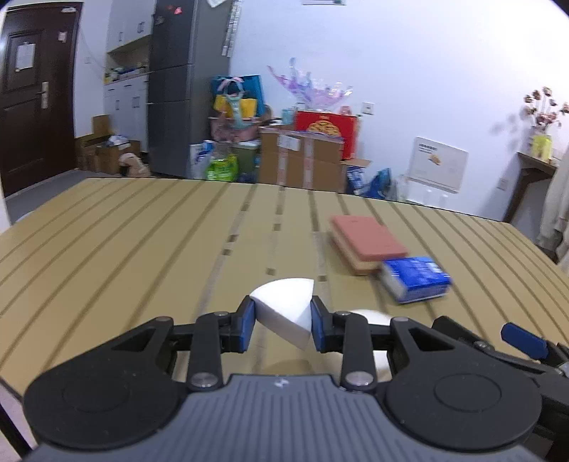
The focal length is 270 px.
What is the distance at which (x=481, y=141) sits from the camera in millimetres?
1479

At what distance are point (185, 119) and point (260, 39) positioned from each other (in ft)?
3.18

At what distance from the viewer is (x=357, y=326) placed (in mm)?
92

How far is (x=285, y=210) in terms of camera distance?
461mm

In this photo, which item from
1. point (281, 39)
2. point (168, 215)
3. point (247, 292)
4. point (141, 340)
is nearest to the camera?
point (141, 340)

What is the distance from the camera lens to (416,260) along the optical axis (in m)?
0.29

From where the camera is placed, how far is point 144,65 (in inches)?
85.00

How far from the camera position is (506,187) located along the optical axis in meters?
1.50

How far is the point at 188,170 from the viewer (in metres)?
1.96

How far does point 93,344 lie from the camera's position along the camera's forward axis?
17.3 centimetres

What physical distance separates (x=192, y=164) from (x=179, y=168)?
0.669 ft

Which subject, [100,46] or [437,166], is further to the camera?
[100,46]

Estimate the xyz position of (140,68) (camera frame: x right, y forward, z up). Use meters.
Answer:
(-1.522, 2.108, 1.804)

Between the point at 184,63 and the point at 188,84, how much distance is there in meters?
0.19

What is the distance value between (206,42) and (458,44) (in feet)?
6.41

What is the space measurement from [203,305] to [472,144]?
2107 millimetres

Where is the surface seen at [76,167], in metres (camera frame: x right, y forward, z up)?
(-2.532, 2.437, 0.864)

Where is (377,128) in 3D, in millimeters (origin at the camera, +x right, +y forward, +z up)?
(709, 1795, 826)

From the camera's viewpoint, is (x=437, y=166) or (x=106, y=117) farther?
(x=106, y=117)

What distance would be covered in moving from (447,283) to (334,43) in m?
2.08

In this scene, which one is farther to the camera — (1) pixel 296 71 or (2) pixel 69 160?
(2) pixel 69 160

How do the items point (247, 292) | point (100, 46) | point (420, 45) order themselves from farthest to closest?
point (100, 46)
point (420, 45)
point (247, 292)

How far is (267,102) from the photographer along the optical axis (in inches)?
78.26
